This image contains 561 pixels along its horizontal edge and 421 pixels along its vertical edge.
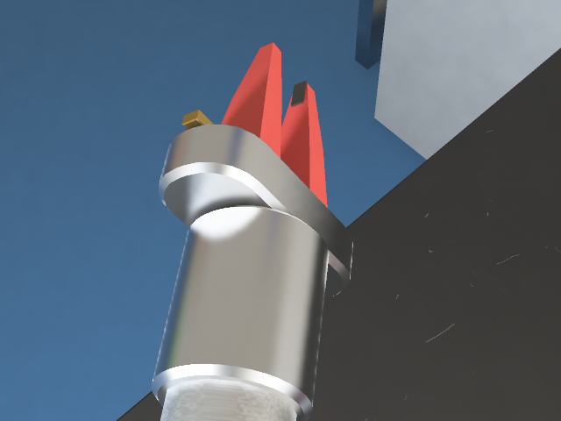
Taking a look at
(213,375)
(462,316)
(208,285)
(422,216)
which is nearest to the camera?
(213,375)

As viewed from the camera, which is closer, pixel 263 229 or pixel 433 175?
pixel 263 229

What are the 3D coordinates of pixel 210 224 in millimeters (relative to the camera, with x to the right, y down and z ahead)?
(-29, 6, 334)

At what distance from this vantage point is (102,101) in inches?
71.00

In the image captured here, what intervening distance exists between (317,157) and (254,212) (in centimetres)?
8.3

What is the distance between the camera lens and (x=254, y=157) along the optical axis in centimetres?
33.1

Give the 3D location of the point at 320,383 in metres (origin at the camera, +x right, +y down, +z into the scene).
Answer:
(0.031, 0.134, 0.619)

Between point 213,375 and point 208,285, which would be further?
point 208,285

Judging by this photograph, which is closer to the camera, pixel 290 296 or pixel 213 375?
pixel 213 375

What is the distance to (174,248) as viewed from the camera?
160.4 centimetres

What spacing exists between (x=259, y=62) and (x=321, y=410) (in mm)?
308

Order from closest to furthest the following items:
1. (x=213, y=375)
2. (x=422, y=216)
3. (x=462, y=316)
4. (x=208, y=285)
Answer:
(x=213, y=375), (x=208, y=285), (x=462, y=316), (x=422, y=216)

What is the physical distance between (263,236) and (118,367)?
1.224m

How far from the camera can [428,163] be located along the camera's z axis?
72.0 centimetres

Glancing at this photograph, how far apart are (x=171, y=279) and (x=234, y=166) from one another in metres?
1.271

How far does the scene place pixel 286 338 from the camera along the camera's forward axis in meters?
0.305

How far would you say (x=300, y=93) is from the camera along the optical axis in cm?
42.8

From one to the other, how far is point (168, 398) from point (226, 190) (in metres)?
0.087

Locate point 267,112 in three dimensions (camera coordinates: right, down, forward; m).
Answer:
(-0.006, -0.045, 0.371)

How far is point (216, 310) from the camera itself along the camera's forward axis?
1.001 ft

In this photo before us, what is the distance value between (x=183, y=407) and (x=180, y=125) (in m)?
1.502

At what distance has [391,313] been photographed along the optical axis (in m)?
0.647

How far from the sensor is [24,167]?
5.632 ft
